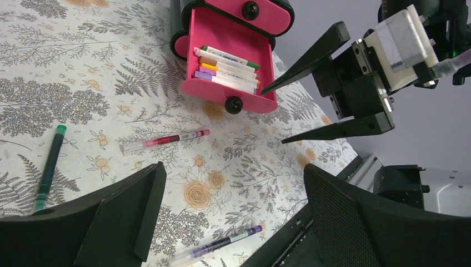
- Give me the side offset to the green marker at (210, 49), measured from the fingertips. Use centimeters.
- Left: 4.5 centimeters
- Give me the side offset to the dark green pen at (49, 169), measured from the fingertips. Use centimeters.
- Left: 19.6 centimeters
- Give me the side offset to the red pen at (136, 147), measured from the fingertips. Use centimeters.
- Left: 13.2 centimeters
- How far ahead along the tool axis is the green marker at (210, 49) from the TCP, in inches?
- 12.1 inches
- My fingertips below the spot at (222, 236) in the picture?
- No
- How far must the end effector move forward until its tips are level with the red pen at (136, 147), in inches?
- 4.4 inches
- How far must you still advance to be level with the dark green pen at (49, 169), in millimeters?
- 52 millimeters
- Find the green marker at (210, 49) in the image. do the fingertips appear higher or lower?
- Lower
